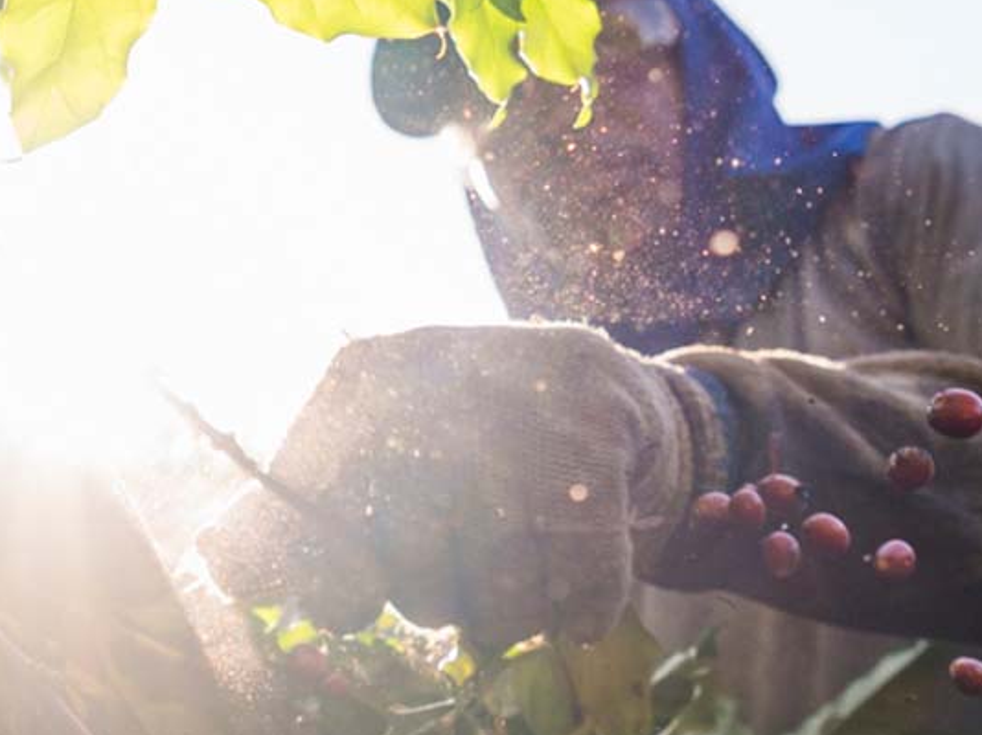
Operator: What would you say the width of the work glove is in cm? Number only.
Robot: 10.2
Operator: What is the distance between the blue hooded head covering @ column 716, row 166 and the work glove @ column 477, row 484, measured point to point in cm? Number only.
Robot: 57.1
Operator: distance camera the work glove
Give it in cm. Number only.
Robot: 55.5
